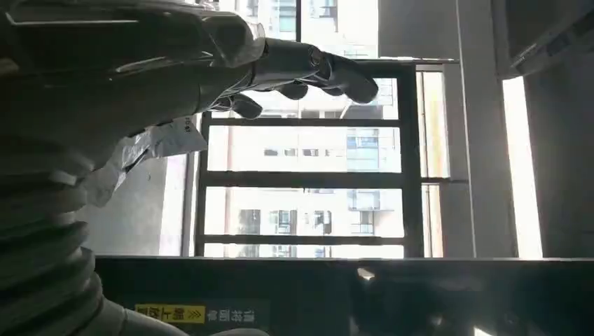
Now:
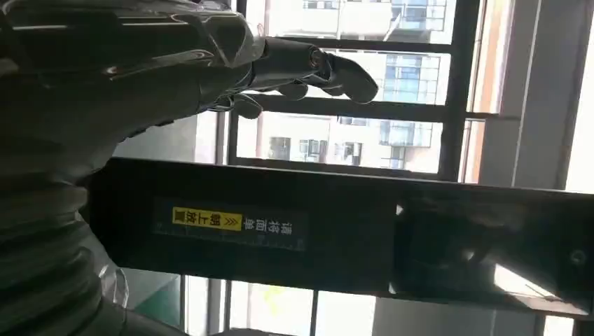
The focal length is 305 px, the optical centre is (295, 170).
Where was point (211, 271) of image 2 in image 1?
out of view
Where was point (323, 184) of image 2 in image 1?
[282, 270]
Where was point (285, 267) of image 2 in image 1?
out of view
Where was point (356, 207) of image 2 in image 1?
[313, 290]
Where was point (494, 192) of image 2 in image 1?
[433, 265]
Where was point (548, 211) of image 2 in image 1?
[479, 279]
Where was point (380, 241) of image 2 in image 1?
[338, 321]
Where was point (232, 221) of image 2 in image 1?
[195, 314]
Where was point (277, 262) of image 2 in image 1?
out of view
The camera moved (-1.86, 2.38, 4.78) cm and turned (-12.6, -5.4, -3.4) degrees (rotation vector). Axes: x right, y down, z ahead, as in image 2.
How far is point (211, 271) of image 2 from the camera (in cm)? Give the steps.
Match in image 1: out of view, so can't triangulate
Depth: about 40.9 cm
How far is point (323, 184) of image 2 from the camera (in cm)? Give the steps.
Match in image 1: (282, 270)
Lens distortion: small
Without the rotation = (282, 270) rotated by (12.6, 5.4, 3.4) degrees = (307, 200)
Parallax in x = 307 - 323 = -16 px
Pixels from centre = 307 - 295 = 12 px
Depth = (focal length * move right - pixels from centre * move ahead) / parallax = (305 * (-1.86) - 12 * 4.78) / (-16) = (-567.3 - 57.36) / (-16) = -624.66 / (-16) = 39.0 cm
